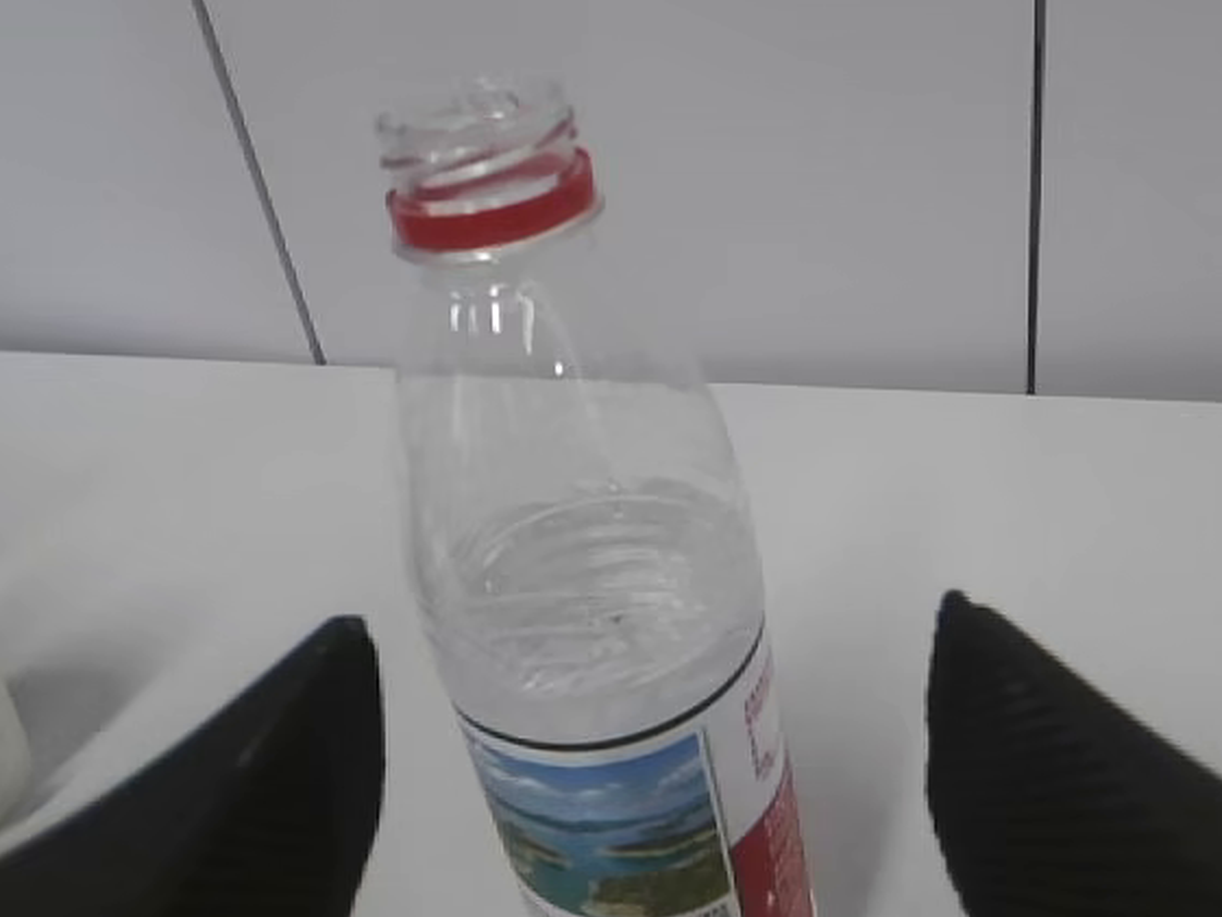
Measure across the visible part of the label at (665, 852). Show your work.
True size ≈ 5.6 cm
Edges: (523, 892), (796, 816)
Size in pixels = √((796 - 523)² + (892 - 816)²) = 283 px
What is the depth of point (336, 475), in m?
0.529
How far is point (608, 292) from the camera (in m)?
0.556
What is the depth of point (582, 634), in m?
0.176
